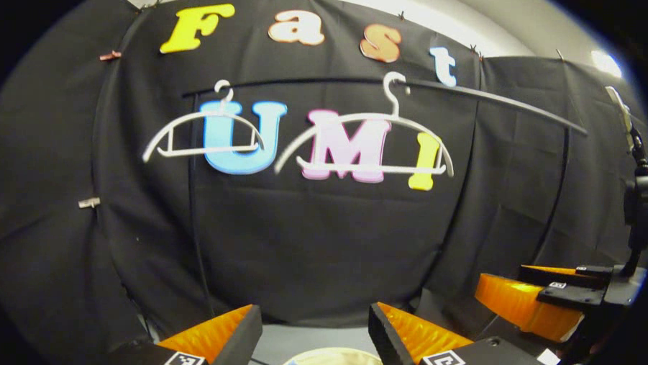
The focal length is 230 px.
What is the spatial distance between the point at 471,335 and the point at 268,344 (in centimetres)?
137.7

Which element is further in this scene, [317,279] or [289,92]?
[317,279]

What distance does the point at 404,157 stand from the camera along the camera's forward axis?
38.63 inches

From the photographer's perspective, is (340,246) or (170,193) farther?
(340,246)

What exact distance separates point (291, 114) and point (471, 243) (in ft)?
3.745

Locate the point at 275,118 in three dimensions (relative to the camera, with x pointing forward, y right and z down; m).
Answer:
(0.830, -0.182, -0.279)

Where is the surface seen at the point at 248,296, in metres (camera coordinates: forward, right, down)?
(0.964, -0.372, 0.634)

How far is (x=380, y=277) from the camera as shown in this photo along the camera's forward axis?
1.033 metres

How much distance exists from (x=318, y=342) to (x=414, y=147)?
1.301 metres

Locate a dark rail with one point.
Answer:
[502,101]

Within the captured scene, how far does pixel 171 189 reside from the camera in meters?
0.780

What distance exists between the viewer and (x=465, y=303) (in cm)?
97.3

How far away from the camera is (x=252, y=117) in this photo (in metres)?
0.808

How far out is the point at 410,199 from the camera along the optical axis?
38.82 inches

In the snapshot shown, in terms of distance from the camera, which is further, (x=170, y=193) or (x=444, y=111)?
(x=444, y=111)

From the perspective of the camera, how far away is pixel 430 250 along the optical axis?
1.097 m

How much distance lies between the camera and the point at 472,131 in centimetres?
102.2

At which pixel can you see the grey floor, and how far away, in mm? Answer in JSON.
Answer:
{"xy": [286, 340], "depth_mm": 1009}

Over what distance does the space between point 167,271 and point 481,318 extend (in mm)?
1865
